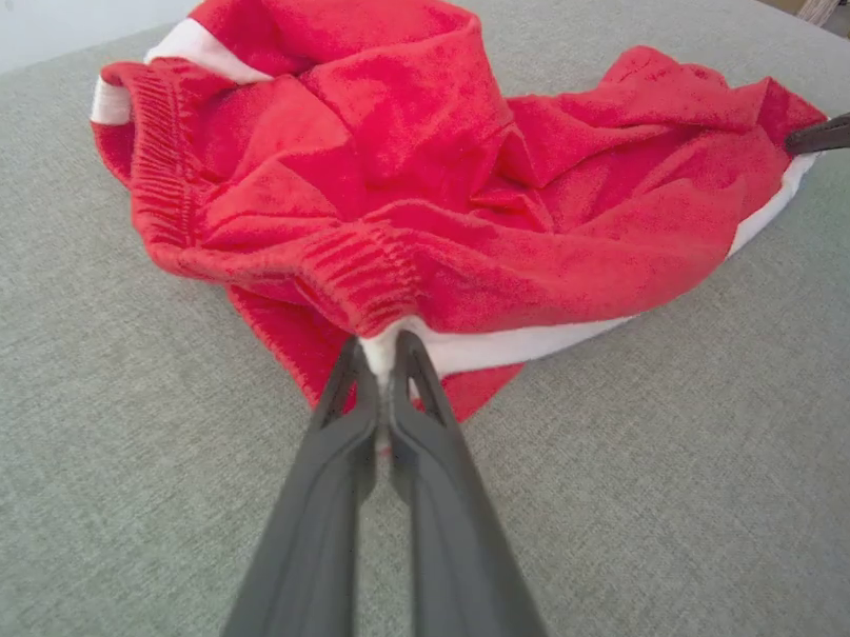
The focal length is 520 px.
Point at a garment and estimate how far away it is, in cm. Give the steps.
Pixel: (505, 193)
Edges: (96, 135), (704, 277)
Apparent size = √((704 − 96)² + (277 − 135)²) = 624 px
Real size ≈ 24.2 cm
Distance from the camera = focal length × real size / apparent size = 520 × 24.2 / 624 = 20.2 cm
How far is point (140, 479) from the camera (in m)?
0.146
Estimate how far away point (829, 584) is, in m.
0.154
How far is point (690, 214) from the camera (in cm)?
21.5
